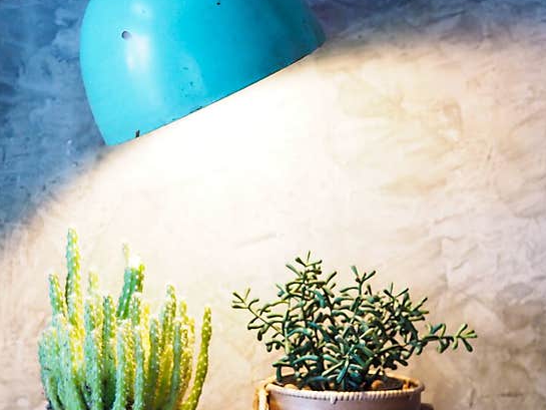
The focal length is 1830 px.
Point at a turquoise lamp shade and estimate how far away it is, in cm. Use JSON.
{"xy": [182, 20], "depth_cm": 83.0}
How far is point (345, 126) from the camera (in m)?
0.99
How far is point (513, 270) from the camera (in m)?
1.00
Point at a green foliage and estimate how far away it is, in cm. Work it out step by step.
Location: (342, 330)
Edges: (232, 305), (471, 347)
Span in pixels = sqrt((471 - 232)^2 + (347 - 305)^2) = 243 px
Physical span ≈ 12.5 cm
Distance = focal length * physical span / span in pixels = 1830 * 12.5 / 243 = 94.1 cm
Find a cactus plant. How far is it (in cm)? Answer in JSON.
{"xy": [119, 356], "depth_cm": 90.2}
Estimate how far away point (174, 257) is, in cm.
99.8
